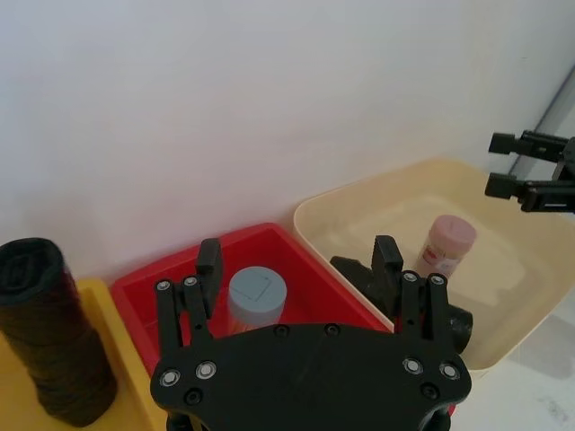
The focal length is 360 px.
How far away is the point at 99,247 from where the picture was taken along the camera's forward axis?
0.938 feet

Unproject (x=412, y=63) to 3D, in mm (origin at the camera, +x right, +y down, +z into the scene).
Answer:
(152, -184, 422)

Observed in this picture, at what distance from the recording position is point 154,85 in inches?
9.70

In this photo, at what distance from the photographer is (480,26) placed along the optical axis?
0.462m

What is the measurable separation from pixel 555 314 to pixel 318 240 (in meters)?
0.371

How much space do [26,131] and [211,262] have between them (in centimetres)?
15.2

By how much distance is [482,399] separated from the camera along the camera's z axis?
14.75 inches

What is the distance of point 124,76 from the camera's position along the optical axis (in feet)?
0.757

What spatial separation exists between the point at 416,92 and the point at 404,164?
12.6 centimetres

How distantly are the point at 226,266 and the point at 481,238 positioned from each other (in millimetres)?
448

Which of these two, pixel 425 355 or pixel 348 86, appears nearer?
pixel 425 355

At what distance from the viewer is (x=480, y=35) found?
0.474m

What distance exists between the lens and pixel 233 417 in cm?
9.2

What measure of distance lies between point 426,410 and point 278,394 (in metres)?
0.040

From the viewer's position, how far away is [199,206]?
33.5 centimetres

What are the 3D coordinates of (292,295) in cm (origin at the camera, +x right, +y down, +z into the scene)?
(0.7, 9.0, 40.0)

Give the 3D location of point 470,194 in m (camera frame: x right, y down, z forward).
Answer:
(0.320, -0.038, 0.613)

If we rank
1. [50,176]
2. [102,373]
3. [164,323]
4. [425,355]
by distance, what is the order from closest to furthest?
[425,355] < [164,323] < [50,176] < [102,373]

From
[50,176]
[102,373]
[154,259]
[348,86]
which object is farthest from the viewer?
[348,86]

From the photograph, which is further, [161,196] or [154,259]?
[154,259]

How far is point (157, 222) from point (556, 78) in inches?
34.23

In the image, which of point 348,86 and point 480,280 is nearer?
point 348,86

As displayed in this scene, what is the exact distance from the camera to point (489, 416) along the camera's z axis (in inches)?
14.21
